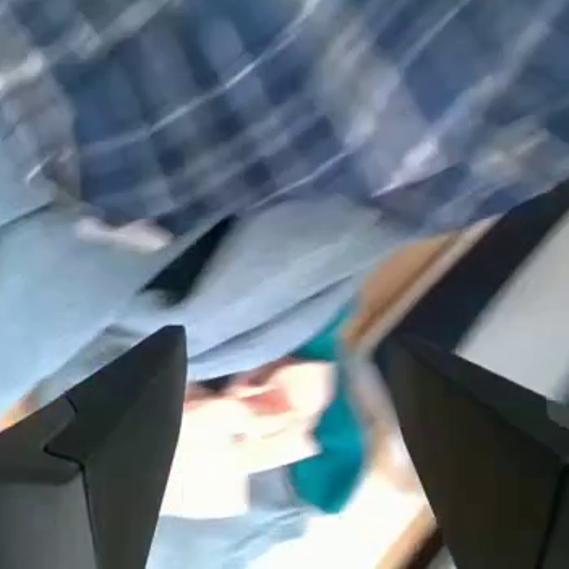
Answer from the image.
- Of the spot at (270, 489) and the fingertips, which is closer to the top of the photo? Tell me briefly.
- The fingertips are closer to the top edge than the spot at (270, 489).
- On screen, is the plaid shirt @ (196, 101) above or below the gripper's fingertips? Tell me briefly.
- The plaid shirt @ (196, 101) appears above the gripper's fingertips in the photo.
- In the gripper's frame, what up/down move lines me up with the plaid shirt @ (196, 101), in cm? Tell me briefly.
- Move the gripper 5.1 centimeters up.
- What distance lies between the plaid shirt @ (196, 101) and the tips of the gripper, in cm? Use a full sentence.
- The straight-line distance between the gripper tips and the plaid shirt @ (196, 101) is 7.6 centimeters.
